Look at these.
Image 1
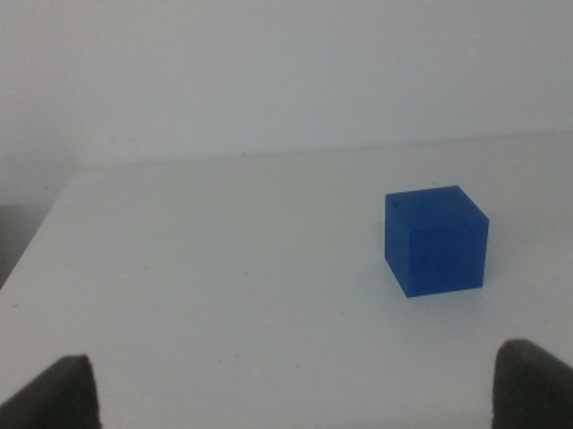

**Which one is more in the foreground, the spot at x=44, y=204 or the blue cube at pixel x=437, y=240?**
The blue cube at pixel x=437, y=240.

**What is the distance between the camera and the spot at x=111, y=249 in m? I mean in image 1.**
0.503 meters.

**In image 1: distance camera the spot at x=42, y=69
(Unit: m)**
0.595 meters.

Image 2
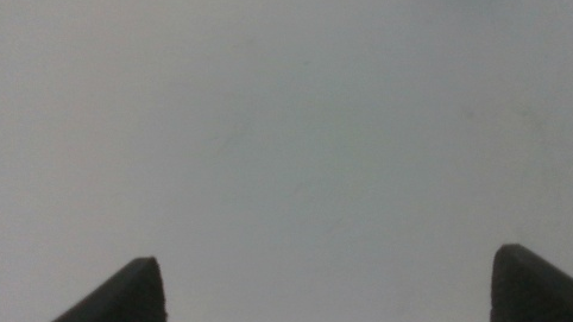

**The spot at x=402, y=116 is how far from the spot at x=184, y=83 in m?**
0.133 meters.

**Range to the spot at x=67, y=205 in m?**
0.340 meters.

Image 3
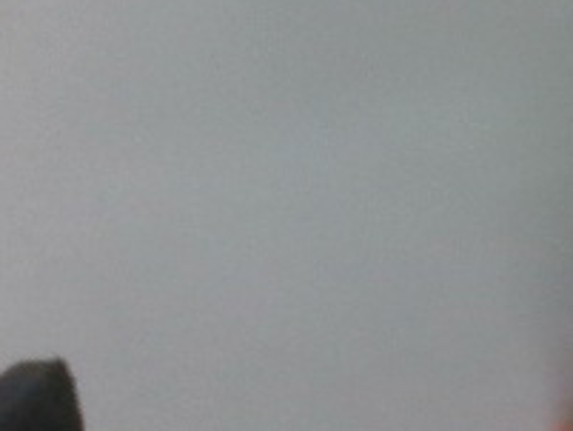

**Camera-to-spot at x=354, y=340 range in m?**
0.484 meters.

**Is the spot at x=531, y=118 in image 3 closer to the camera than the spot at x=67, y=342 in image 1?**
No.

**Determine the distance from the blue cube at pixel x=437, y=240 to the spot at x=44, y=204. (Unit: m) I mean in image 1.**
0.427 meters.

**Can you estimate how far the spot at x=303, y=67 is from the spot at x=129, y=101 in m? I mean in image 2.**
0.108 meters.

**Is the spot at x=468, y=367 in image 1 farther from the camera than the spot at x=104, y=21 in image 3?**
No.

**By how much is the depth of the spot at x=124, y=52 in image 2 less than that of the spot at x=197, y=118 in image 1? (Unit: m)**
0.285 meters.

